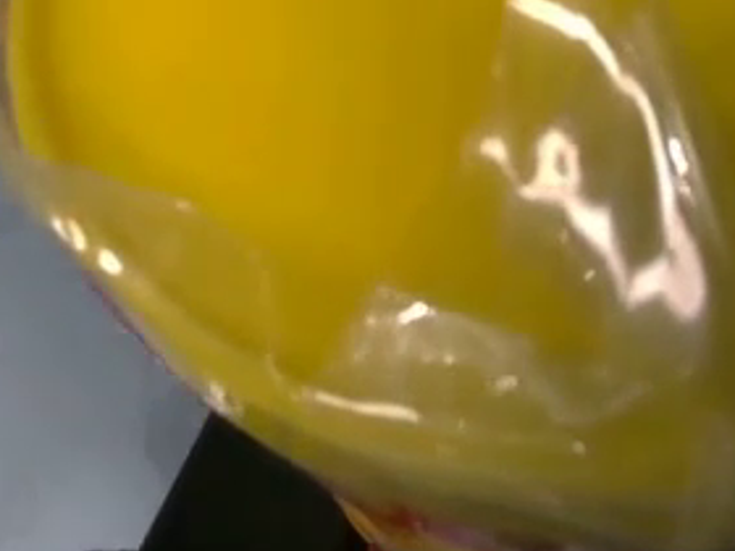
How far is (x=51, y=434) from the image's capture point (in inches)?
50.66

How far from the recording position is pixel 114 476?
1.246m

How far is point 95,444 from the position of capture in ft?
4.165

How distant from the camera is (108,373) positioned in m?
1.304

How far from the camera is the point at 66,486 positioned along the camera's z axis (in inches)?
49.34

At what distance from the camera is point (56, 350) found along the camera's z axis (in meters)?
1.334

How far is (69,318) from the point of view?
1.345 meters
